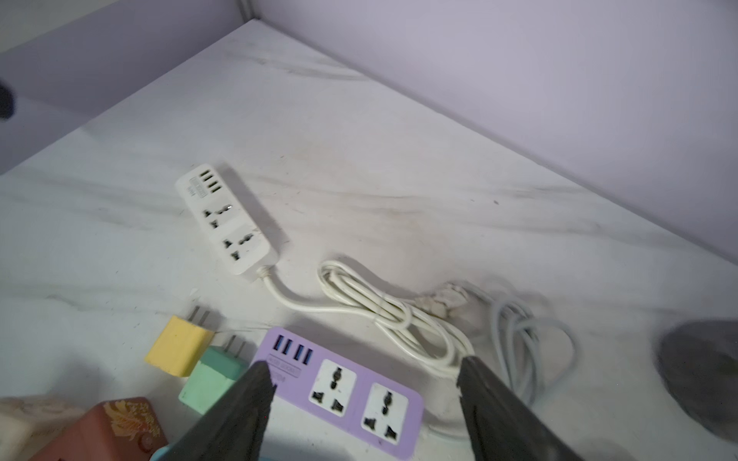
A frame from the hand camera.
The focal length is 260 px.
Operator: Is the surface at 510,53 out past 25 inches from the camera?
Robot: nope
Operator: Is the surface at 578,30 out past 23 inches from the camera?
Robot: nope
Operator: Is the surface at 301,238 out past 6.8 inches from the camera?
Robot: yep
